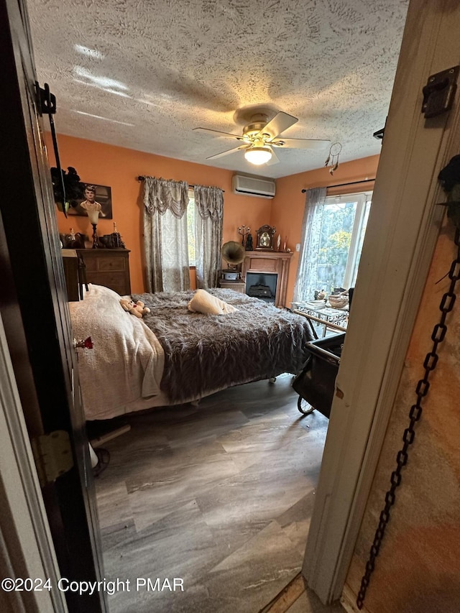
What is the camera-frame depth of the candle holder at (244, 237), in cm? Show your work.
Edges: (242, 225), (248, 246)
True span across the line of sight ~ 42.2 cm
Span in pixels = sqrt((248 - 242)**2 + (246 - 225)**2) = 22 px
Focal length ~ 250 px
Distance from the camera = focal length * true span / span in pixels = 250 * 42.2 / 22 = 479.5 cm
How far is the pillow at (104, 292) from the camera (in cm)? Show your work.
Edges: (83, 295), (120, 296)
True span across the line of sight ~ 32.7 cm
Span in pixels = sqrt((120 - 83)**2 + (296 - 295)**2) = 37 px
Distance from the camera = focal length * true span / span in pixels = 250 * 32.7 / 37 = 220.9 cm
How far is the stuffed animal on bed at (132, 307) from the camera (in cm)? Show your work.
Edges: (119, 299), (148, 314)
True span across the line of sight ~ 29.7 cm
Span in pixels = sqrt((148 - 119)**2 + (314 - 299)**2) = 33 px
Distance from the camera = focal length * true span / span in pixels = 250 * 29.7 / 33 = 225.0 cm
